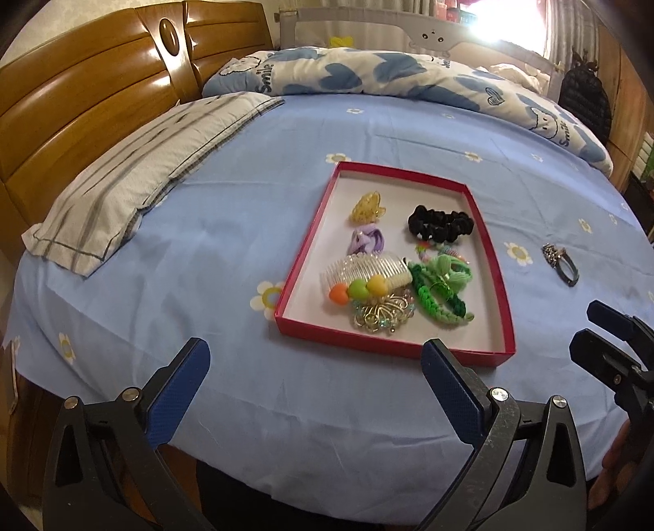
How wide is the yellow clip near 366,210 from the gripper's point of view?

0.045 meters

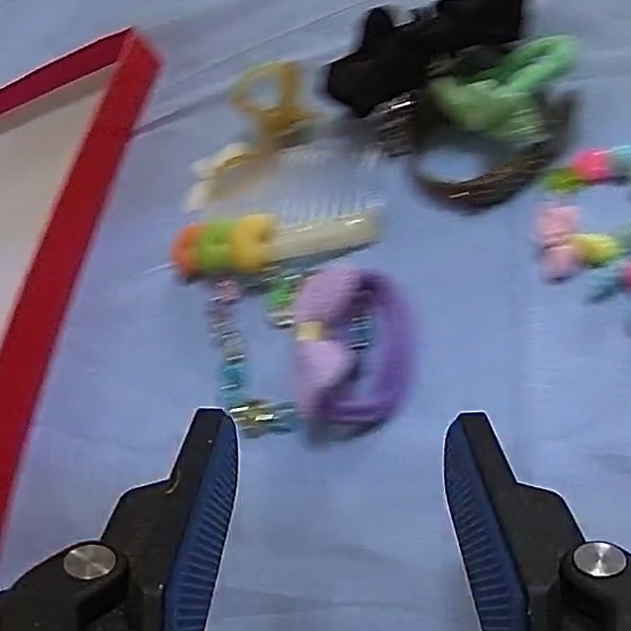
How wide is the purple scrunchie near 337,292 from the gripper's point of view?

0.034 meters

